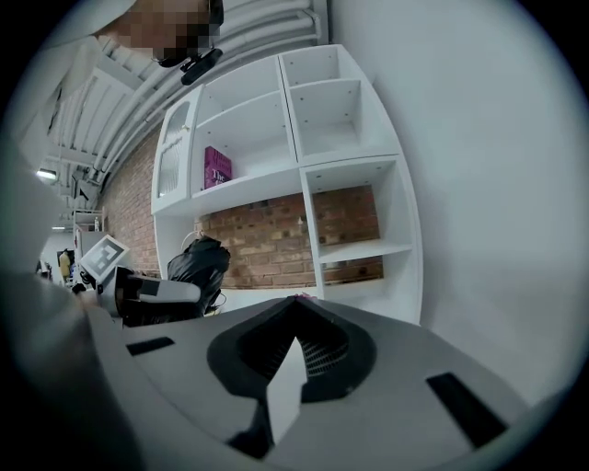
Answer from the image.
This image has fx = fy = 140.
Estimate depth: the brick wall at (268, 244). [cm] Around 72.2 cm.
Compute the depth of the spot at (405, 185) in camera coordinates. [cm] Close to 31.1 cm.
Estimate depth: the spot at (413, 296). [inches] I'd say 12.2 in.
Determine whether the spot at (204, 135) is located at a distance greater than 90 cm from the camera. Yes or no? No
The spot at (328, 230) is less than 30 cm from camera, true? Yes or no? No
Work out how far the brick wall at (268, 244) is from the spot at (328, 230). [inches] roughly 12.5 in
